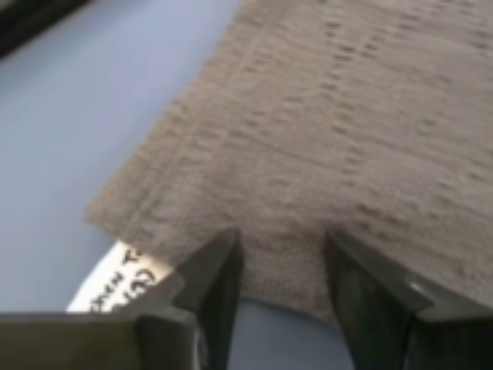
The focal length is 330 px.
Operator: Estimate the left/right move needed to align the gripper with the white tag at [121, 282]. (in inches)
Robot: Left by 2.0 inches.
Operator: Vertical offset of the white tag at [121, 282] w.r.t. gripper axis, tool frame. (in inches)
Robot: Down by 0.4 inches.
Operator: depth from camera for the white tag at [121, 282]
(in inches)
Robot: About 4.3 inches.
